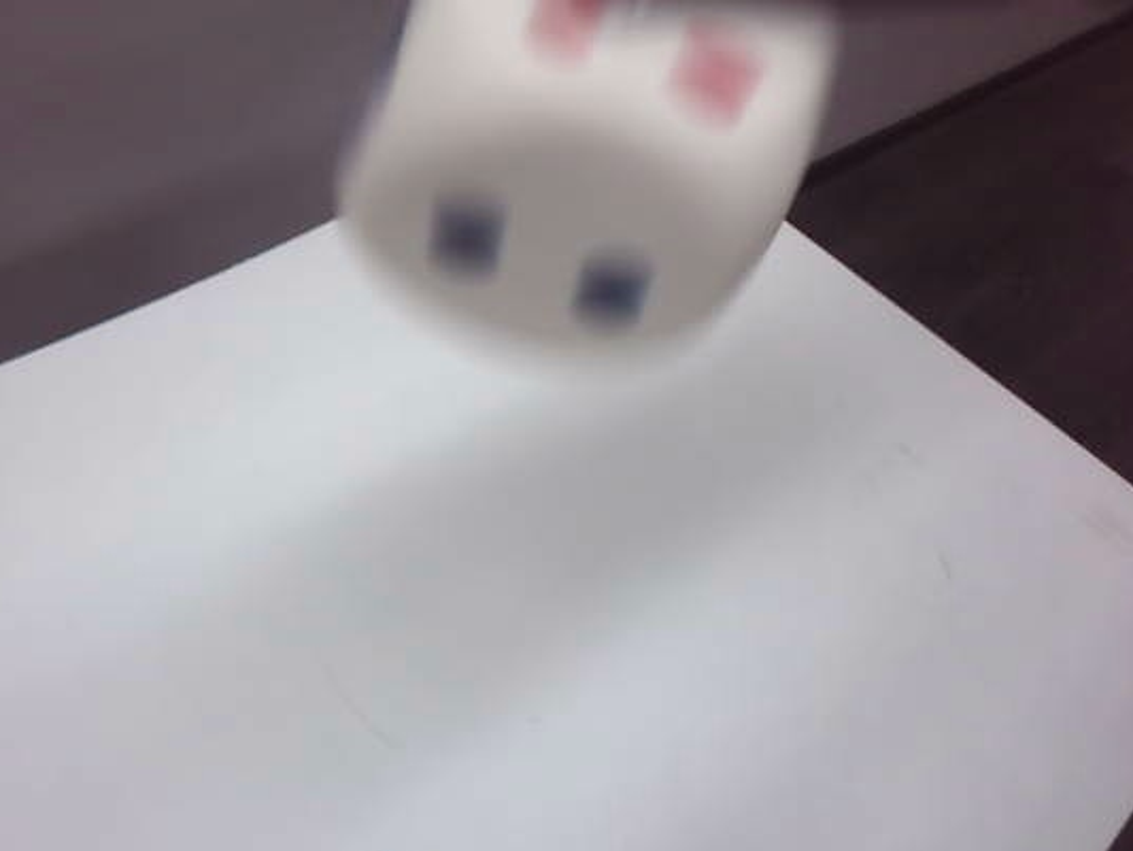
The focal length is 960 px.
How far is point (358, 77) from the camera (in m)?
0.865
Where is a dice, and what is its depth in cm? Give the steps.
Location: (570, 175)
Endpoints: (343, 173), (798, 180)
Size in the image = √((798 - 343)² + (180 - 173)²) = 455 px
Actual size ≈ 8.4 cm
Depth = focal length · actual size / size in the image = 960 · 8.4 / 455 = 17.7 cm
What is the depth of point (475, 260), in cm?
18.7
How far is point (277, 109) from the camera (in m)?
0.831
